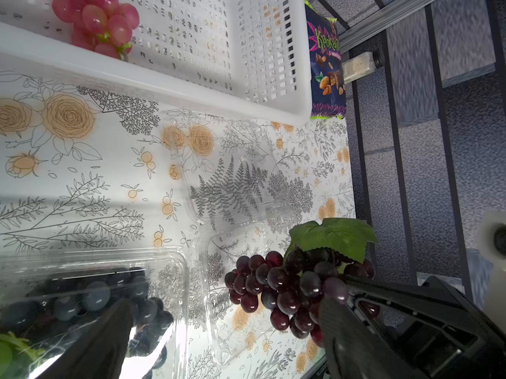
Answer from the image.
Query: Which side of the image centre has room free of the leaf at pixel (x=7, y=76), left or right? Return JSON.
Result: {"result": "right"}
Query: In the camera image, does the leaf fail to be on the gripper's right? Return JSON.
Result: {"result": "yes"}
